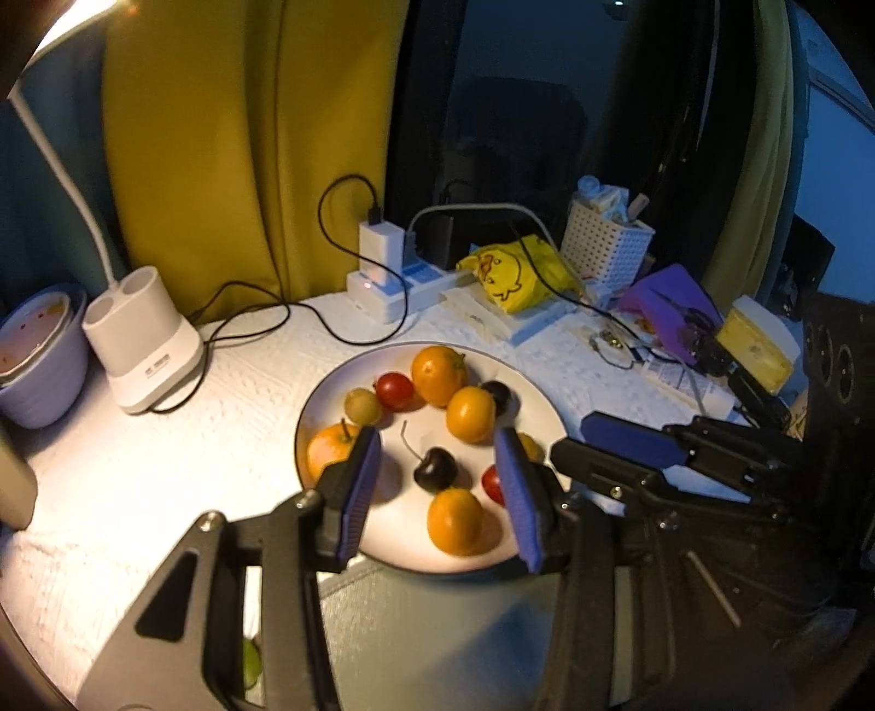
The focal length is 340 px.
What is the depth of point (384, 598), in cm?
14.4
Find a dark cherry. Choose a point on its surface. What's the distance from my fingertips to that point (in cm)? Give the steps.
Where the fingertips would meet: pixel (435, 440), depth ≈ 13.1 cm
Dark cherry: pixel (435, 468), depth ≈ 18.4 cm
Ahead = object depth - fingertip depth = 18.4 - 13.1 = 5.3 cm
Right of the fingertips ≈ 0.0 cm
Down from the fingertips ≈ 3.2 cm
Distance = √(ahead² + right² + down²) = √(5.3² + 0.0² + 3.2²) = 6.2 cm
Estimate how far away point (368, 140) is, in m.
0.246
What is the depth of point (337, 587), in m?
0.145
